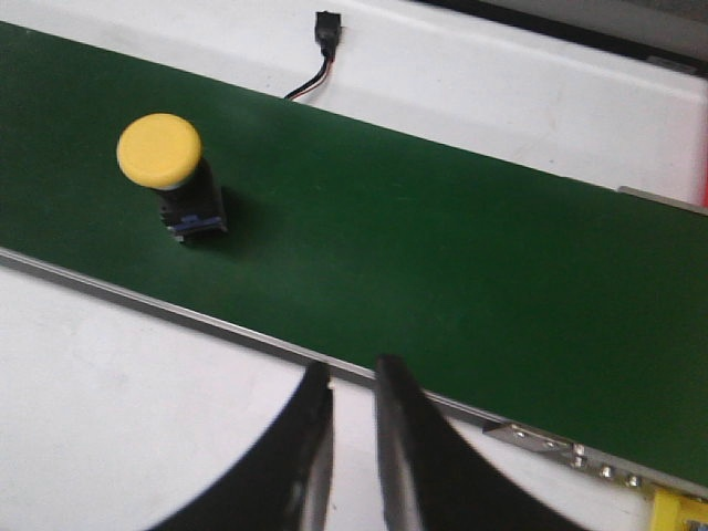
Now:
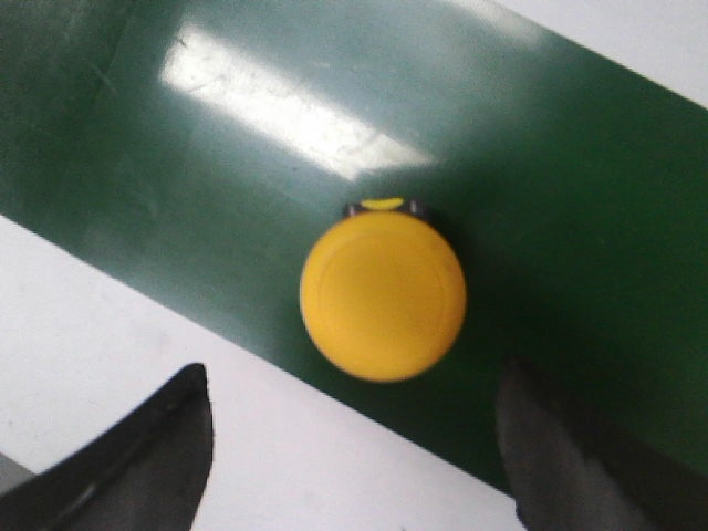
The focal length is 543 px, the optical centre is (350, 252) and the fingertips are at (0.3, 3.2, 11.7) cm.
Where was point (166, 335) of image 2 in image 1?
[125, 376]
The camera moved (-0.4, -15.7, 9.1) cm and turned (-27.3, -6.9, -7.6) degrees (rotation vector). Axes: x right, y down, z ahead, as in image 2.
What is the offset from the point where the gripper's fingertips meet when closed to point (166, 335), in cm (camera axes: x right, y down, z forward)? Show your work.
Same point in image 1: (125, 376)
Lens distortion: small
Corrected for the turn = (125, 376) rotated by (27.3, 6.9, 7.6) degrees = (199, 87)
Shift in y = 87 - 335 = -248 px
Pixels from centre = 87 - 252 = -165 px
Depth = (focal length * move down - pixels from centre * move ahead) / shift = (543 * (-15.7) - (-165) * 9.1) / (-248) = (-8525.1 - (-1501.5)) / (-248) = -7023.6 / (-248) = 28.3 cm
Right of the camera = (x - centre x) * depth / focal length = (166 - 350) * 28.3 / 543 = -9.6 cm
Down from the camera = (y - centre y) * depth / focal length = (335 - 252) * 28.3 / 543 = 4.3 cm
Offset = (right, down, depth) - fingertips = (-9.6, 4.3, 28.3) - (0.3, 3.2, 11.7) = (-9.9, 1.1, 16.6) cm
Between the fingers? no
